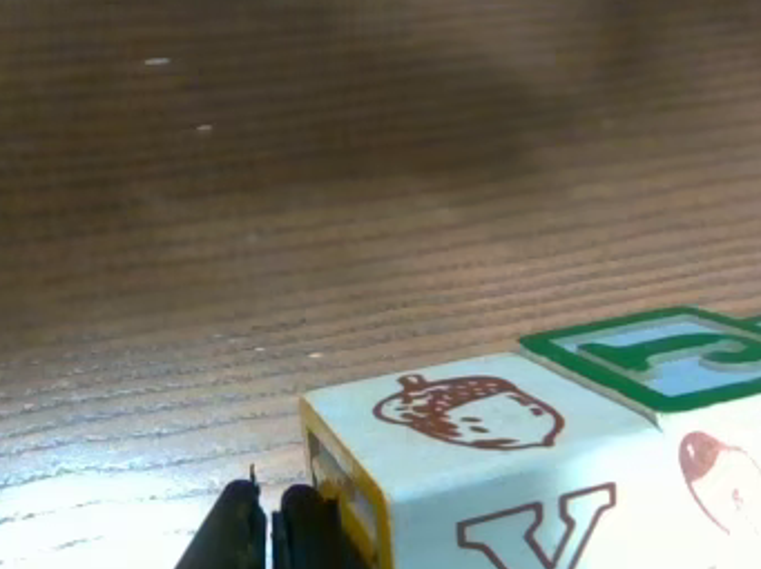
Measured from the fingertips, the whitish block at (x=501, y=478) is 3 centimetres away.
